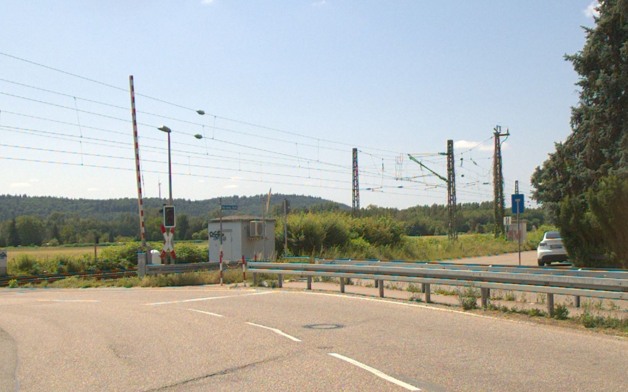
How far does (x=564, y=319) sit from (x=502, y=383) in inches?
239

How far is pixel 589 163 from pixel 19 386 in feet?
76.3

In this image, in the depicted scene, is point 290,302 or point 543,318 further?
point 290,302

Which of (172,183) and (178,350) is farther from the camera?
(172,183)

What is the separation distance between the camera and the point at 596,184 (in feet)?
91.1

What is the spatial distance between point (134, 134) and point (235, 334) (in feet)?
63.9

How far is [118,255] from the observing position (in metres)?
58.7

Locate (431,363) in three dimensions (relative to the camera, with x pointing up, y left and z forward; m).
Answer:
(-1.96, -1.44, 10.54)

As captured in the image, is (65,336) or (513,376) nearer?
(513,376)

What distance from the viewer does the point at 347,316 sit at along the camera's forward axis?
53.9 feet

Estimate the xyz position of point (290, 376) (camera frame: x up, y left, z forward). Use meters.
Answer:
(-1.92, 0.26, 9.62)

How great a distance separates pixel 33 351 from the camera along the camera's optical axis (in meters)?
12.5

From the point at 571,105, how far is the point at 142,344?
22064mm

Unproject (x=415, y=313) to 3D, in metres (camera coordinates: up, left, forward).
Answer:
(-2.20, -1.98, 16.84)

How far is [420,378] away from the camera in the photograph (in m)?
9.28

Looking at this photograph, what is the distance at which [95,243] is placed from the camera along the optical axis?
55810mm

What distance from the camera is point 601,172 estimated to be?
91.2 ft

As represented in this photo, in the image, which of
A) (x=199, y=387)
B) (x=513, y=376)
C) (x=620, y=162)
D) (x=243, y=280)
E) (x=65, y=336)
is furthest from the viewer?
(x=243, y=280)

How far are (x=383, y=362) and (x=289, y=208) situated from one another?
2496 centimetres

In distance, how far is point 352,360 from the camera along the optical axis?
10.8 meters

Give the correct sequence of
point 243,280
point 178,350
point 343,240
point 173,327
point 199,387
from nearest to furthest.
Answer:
point 199,387, point 178,350, point 173,327, point 243,280, point 343,240

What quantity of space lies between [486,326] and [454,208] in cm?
5791

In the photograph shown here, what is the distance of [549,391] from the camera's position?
8609mm
